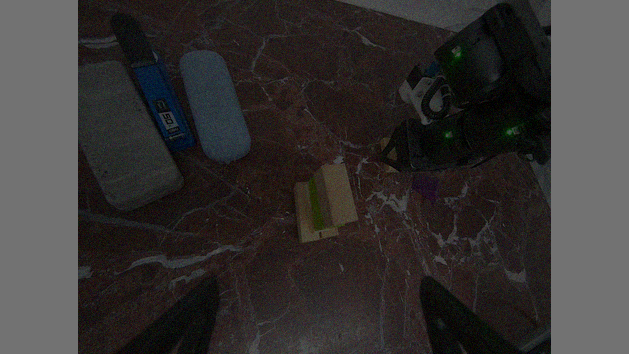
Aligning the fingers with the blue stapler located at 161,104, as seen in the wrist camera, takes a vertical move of 54 mm up.
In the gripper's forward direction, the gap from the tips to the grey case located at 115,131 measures 158 mm.
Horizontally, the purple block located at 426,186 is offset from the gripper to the right.
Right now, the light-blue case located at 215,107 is 254 mm from the gripper tips.
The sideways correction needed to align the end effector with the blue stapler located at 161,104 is 186 mm to the left.
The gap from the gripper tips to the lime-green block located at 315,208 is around 146 mm.
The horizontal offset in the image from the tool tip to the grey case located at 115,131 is 224 mm to the left.
